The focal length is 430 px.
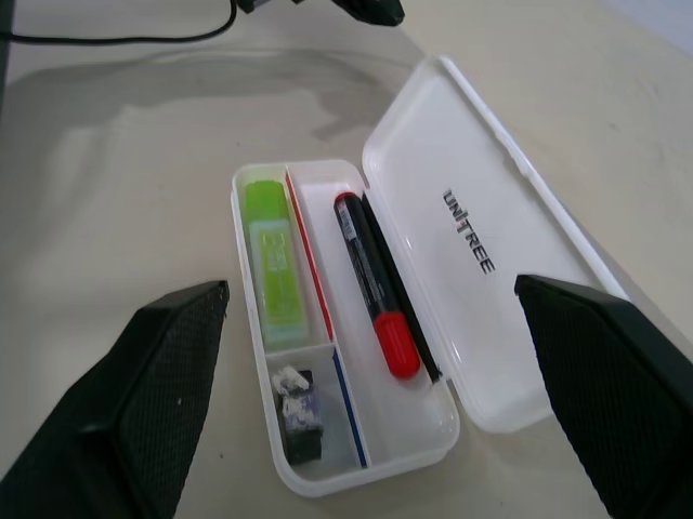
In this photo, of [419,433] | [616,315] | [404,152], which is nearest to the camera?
[616,315]

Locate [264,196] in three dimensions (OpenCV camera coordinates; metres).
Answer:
(-0.048, -0.040, 0.274)

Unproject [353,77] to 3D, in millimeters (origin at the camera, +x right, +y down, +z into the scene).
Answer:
(13, -169, 395)

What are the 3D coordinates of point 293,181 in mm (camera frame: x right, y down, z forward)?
(-32, -55, 301)

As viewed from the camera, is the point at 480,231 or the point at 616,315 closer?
the point at 616,315

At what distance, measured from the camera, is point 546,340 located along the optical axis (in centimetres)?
8.7

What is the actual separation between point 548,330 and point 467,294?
0.434ft

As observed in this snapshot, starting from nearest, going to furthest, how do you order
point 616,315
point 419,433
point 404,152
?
point 616,315, point 419,433, point 404,152

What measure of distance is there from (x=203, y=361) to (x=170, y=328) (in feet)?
0.054

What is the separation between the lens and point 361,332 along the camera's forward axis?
234 millimetres

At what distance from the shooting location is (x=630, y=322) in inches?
2.69

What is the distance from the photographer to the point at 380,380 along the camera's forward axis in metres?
0.216

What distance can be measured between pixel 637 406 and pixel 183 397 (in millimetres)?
72

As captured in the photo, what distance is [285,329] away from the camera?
0.228 meters

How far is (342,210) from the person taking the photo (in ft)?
0.897

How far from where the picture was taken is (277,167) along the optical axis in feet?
0.983

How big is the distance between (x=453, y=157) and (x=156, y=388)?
20.1cm

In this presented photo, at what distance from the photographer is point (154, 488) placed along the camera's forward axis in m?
0.063

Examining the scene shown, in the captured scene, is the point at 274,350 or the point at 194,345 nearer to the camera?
the point at 194,345

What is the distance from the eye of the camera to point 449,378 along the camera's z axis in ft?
0.700

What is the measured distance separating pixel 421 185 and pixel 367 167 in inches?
2.09

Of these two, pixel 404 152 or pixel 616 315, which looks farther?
pixel 404 152

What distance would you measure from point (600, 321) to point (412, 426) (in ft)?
0.480
